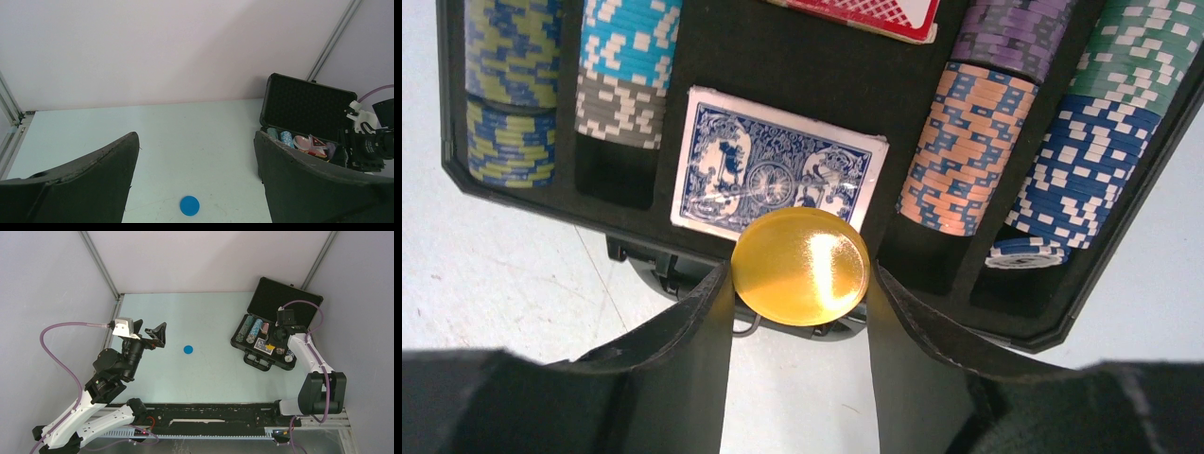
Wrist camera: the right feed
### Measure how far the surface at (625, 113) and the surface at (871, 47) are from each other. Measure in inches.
~4.3 inches

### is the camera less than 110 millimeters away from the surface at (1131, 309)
no

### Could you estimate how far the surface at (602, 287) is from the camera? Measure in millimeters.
~282 millimeters

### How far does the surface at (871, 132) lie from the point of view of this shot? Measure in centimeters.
~18.3 centimeters

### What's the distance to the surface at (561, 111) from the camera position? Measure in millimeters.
~192 millimeters

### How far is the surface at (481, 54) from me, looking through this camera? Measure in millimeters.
~170 millimeters

